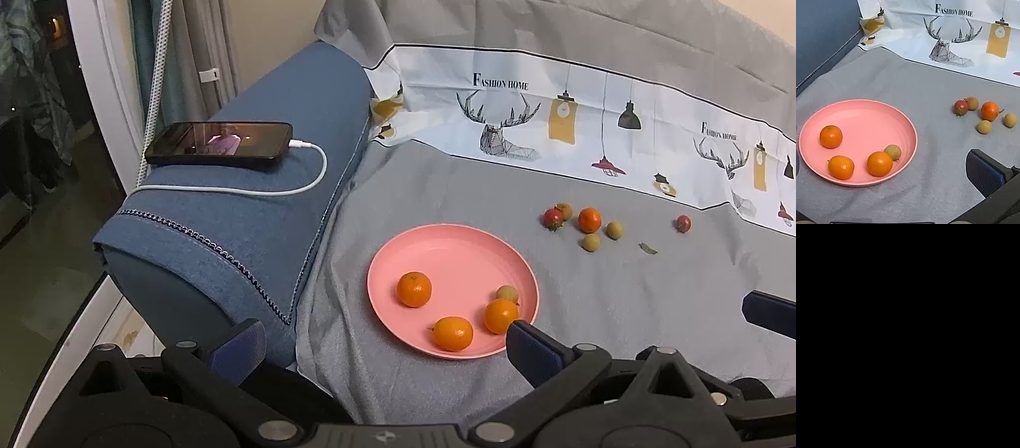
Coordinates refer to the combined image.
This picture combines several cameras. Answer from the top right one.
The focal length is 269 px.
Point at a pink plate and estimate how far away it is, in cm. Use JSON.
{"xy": [861, 123], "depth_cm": 50.3}
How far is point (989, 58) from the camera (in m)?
0.713
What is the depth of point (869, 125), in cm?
49.8
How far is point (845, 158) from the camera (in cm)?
40.0
